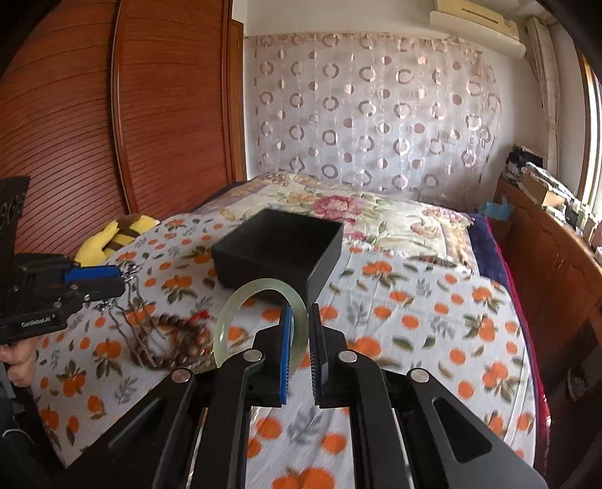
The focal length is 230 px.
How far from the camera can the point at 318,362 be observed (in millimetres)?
78

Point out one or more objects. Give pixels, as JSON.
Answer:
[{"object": "brown wooden bead bracelet", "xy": [176, 338]}, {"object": "pale green jade bangle", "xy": [240, 301]}]

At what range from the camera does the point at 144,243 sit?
0.377 metres

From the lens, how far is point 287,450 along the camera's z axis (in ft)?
0.425

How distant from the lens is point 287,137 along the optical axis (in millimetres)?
2030

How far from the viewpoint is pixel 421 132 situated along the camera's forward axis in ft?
5.095

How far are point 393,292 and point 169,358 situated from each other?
0.883 feet

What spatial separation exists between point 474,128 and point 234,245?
2.096 metres

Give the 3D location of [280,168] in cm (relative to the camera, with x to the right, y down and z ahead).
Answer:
(-19.3, -86.5, 223.4)

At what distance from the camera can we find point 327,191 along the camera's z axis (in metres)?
1.330

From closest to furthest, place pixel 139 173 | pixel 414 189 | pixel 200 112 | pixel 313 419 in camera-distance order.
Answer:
1. pixel 313 419
2. pixel 139 173
3. pixel 200 112
4. pixel 414 189

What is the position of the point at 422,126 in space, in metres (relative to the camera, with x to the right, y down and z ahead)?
(1.024, -1.063, 1.520)

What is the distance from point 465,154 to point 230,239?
2.060 meters

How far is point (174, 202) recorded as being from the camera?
0.998 meters

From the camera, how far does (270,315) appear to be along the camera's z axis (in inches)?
9.80

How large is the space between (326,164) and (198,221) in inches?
72.32

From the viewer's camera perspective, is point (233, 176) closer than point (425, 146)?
Yes

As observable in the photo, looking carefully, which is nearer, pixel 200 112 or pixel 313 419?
pixel 313 419
